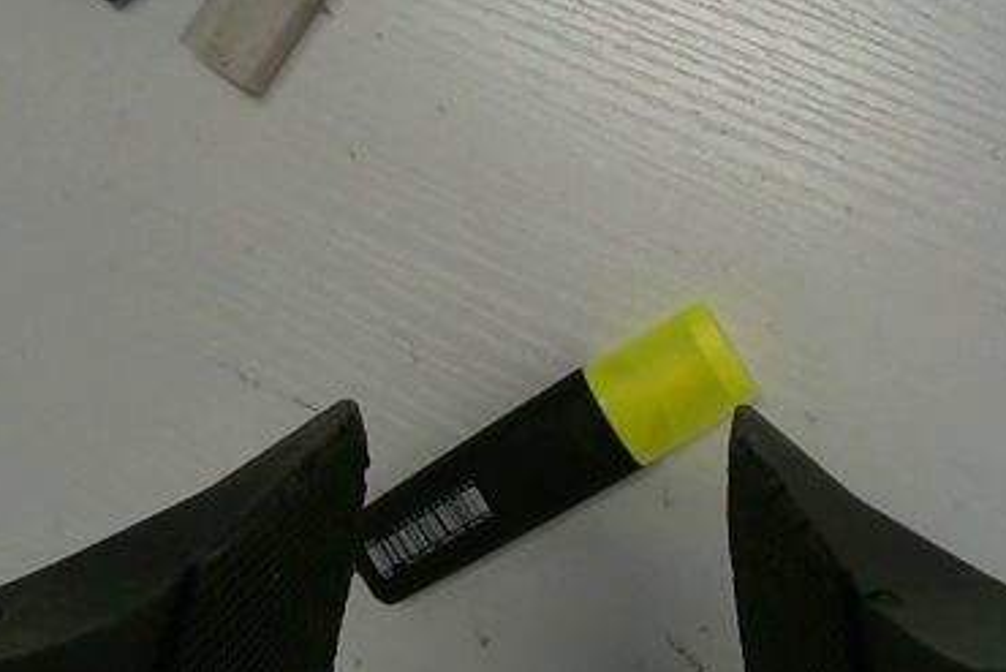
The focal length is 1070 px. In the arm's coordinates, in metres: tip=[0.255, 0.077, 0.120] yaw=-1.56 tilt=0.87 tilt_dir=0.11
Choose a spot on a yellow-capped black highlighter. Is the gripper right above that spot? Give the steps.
Yellow-capped black highlighter: at (534, 472)
Spot straight below the gripper: (608, 371)
Error right in the picture: about -0.017 m
Error up in the picture: about -0.024 m
Picture right, in the arm's axes = (cos(yaw), sin(yaw)) = (cos(-1.56), sin(-1.56)) = (0.011, -1.000)
Picture up, in the arm's axes = (-sin(yaw), cos(yaw)) = (1.000, 0.011)
Move = error right * picture right + error up * picture up = -0.017 * (0.011, -1.000) + (-0.024) * (1.000, 0.011) = (-0.024, 0.017) m
Target = tip + move = (0.255, 0.077) + (-0.024, 0.017) = (0.231, 0.094) m
Length of the move = sqrt((-0.024)^2 + 0.017^2) = 0.029 m
Lined up (within 0.02 m)? 0.029 >= 0.02, so no
